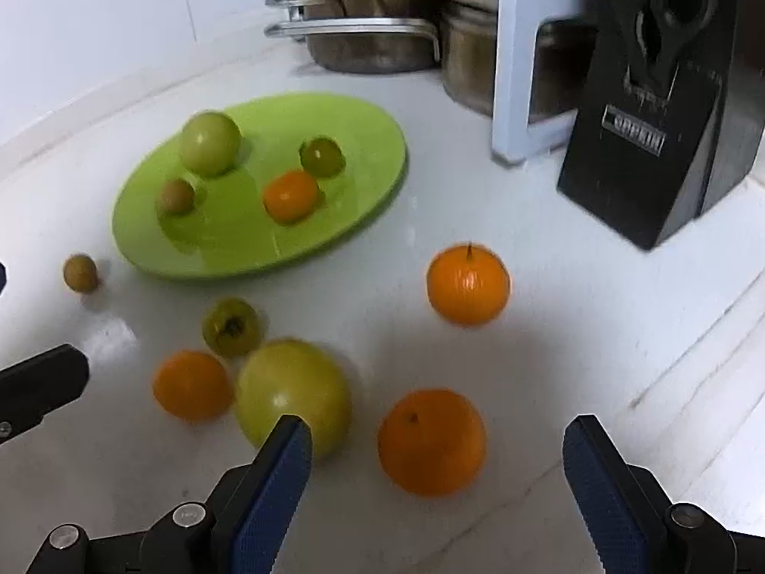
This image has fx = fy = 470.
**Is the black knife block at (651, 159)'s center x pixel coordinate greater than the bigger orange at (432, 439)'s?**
yes

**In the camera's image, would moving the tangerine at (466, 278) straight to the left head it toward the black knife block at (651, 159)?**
no

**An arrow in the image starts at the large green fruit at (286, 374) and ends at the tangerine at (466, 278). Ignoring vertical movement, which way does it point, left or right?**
right

